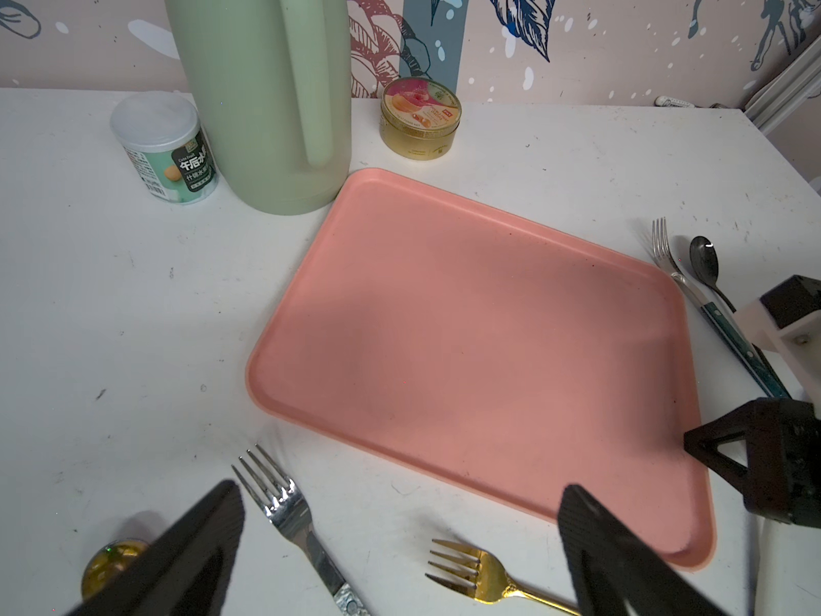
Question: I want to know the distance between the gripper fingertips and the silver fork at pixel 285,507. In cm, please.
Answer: 18.6

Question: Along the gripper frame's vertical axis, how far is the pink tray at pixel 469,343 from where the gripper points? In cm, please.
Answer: down by 8.7

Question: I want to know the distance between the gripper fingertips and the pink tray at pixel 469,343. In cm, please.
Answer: 23.1

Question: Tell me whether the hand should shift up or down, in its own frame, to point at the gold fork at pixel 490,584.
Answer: down

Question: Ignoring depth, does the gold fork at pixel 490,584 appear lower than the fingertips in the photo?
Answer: yes

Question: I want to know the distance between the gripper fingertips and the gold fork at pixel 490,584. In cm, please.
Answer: 20.0

